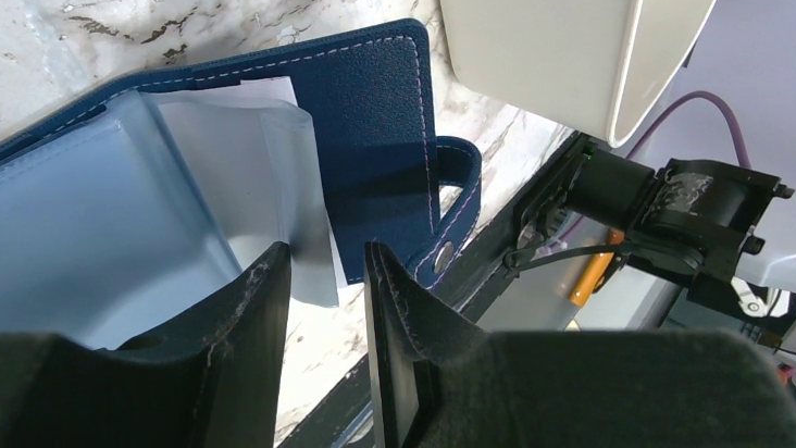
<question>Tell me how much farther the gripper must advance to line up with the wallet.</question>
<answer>0.7 inches</answer>
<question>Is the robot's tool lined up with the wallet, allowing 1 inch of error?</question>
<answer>nope</answer>
